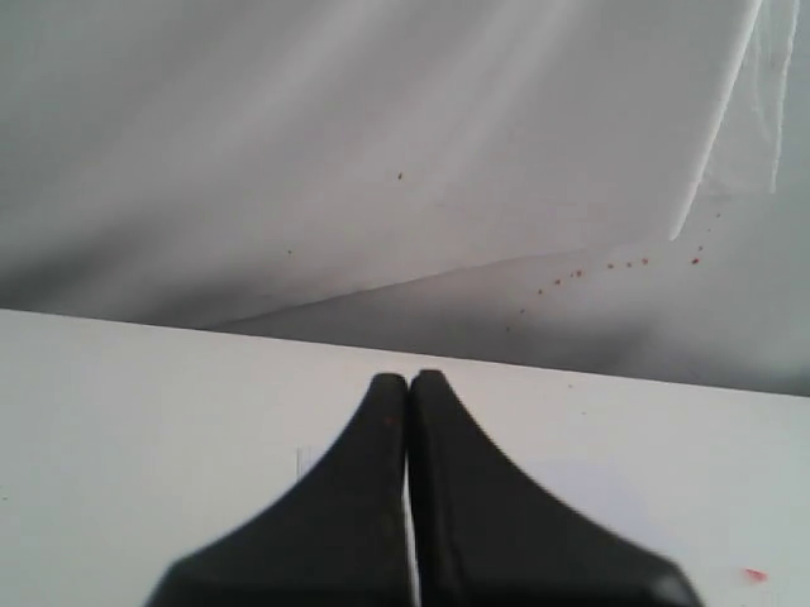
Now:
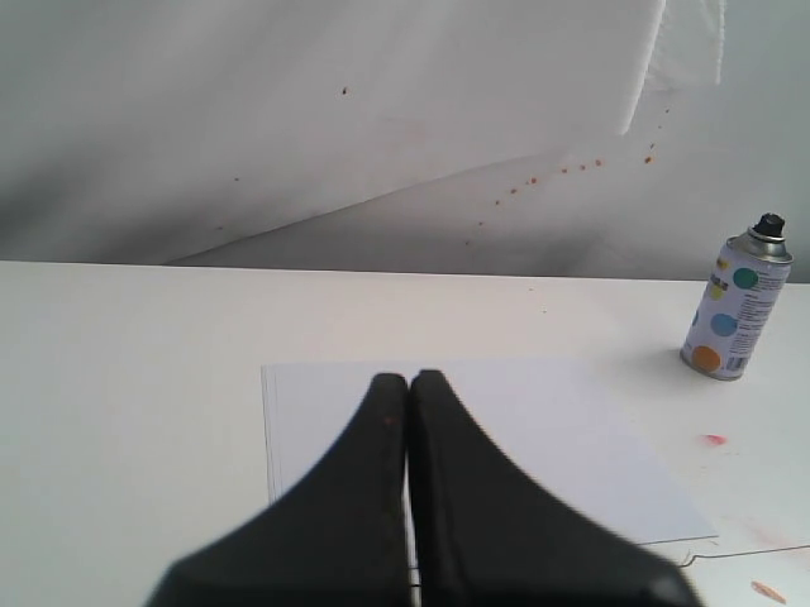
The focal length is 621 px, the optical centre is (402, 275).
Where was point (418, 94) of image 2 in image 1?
[470, 185]
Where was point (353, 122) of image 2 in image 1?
[405, 206]
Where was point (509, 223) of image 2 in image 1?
[551, 312]
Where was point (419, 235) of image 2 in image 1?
[460, 318]
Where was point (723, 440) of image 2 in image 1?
[764, 577]
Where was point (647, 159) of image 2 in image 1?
[694, 261]
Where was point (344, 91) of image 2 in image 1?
[399, 177]
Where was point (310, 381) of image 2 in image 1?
hidden
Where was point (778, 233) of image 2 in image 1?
out of view
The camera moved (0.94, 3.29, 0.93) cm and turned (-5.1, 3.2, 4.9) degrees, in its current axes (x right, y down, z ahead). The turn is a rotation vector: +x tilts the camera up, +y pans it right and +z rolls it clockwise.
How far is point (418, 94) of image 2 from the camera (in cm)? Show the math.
Match in image 1: (470, 185)
Lens distortion: small
Without the rotation = (470, 185) rotated by (5.1, -3.2, -4.9) degrees = (426, 124)
Disparity in y = 124 - 94 = 30 px
Pixels from centre = 124 - 275 = -151 px
Depth = (focal length * move down - pixels from centre * move ahead) / disparity = (621 * 3.29 - (-151) * 0.93) / 30 = (2043.09 - (-140.43)) / 30 = 2183.52 / 30 = 72.8 cm
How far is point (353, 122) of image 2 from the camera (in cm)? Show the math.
Match in image 1: (405, 206)
Lens distortion: small
Without the rotation = (405, 206) rotated by (5.1, -3.2, -4.9) degrees = (362, 151)
Disparity in y = 151 - 122 = 29 px
Pixels from centre = 151 - 275 = -124 px
Depth = (focal length * move down - pixels from centre * move ahead) / disparity = (621 * 3.29 - (-124) * 0.93) / 29 = (2043.09 - (-115.32)) / 29 = 2158.41 / 29 = 74.4 cm
